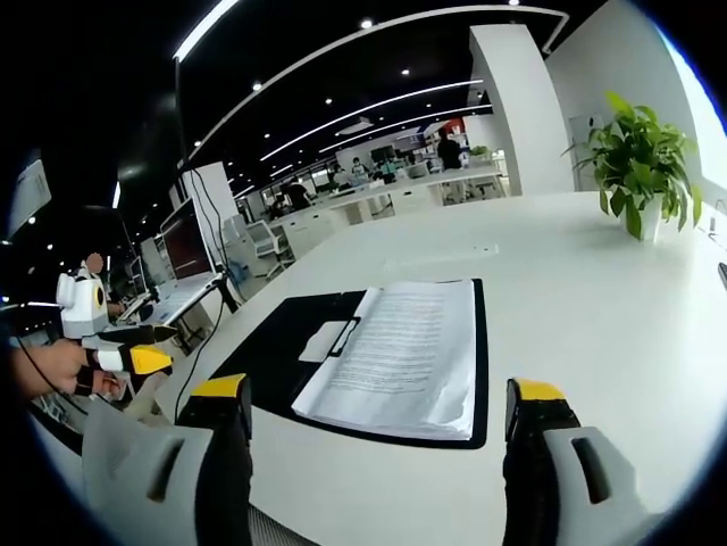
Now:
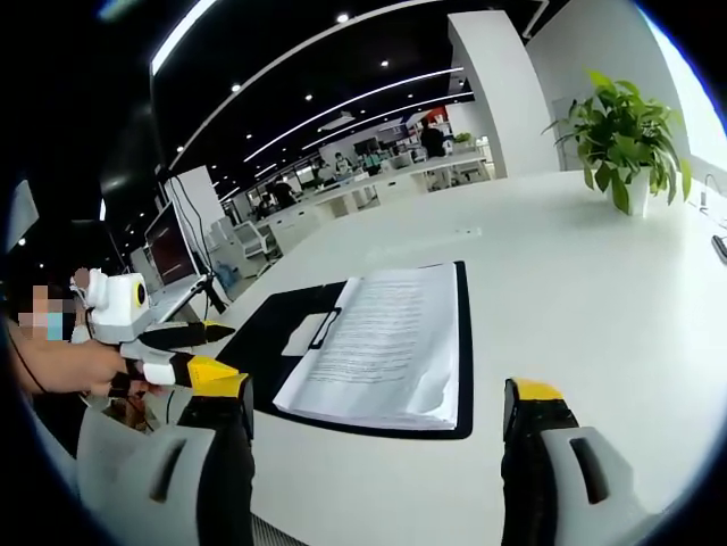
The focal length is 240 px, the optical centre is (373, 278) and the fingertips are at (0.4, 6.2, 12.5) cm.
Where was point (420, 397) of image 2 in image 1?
[441, 409]
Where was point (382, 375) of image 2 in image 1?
[402, 387]
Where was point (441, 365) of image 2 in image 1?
[460, 379]
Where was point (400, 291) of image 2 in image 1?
[420, 305]
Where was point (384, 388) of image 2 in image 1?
[405, 399]
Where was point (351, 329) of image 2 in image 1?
[371, 339]
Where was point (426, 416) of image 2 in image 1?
[445, 427]
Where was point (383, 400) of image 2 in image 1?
[404, 411]
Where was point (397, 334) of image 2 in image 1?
[417, 347]
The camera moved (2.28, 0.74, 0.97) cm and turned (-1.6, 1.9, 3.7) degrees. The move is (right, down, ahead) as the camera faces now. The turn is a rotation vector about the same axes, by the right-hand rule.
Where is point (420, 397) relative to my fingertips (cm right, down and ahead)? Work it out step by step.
Match in image 1: (441, 409)
Lens distortion: too large to triangulate
Depth by eye ≈ 19.7 cm
Right of the camera ≈ 4.3 cm
Down from the camera ≈ 10.9 cm
From the fingertips = (right, down, depth) - fingertips = (4.3, 10.9, 19.7) - (0.4, 6.2, 12.5) = (3.9, 4.7, 7.2) cm
Is that point where the fingertips would close? no
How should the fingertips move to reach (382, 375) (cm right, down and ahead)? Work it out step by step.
Match in image 1: (402, 387)
Lens distortion: too large to triangulate
Depth by eye ≈ 24.7 cm
Right of the camera ≈ 1.0 cm
Down from the camera ≈ 10.6 cm
From the fingertips = (right, down, depth) - fingertips = (1.0, 10.6, 24.7) - (0.4, 6.2, 12.5) = (0.6, 4.4, 12.2) cm
Is that point where the fingertips would close? no
